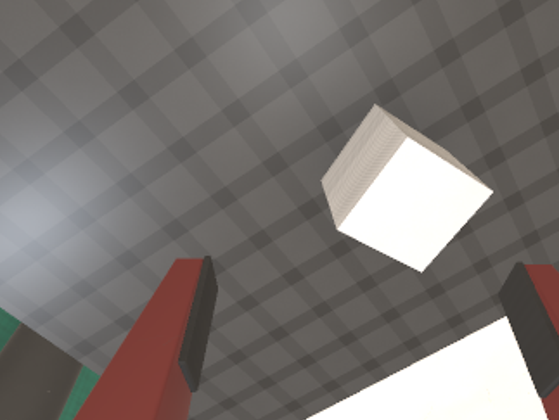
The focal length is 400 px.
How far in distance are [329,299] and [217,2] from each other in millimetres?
147

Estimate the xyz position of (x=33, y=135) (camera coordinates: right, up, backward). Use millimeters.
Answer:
(-94, 29, -160)

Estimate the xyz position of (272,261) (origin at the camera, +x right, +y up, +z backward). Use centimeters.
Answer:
(-0.3, -2.5, -19.6)

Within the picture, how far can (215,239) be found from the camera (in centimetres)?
18.8

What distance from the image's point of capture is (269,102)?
15.8cm

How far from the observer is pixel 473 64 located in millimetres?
153

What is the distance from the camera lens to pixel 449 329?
22.6cm

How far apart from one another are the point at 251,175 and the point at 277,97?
3.5 centimetres

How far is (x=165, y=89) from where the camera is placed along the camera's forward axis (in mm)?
153

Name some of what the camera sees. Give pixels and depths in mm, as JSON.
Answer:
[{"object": "cube", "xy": [400, 190], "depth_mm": 134}]

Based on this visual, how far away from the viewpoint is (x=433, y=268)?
0.204 meters

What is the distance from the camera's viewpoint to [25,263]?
190 millimetres

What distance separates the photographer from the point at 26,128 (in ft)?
0.522
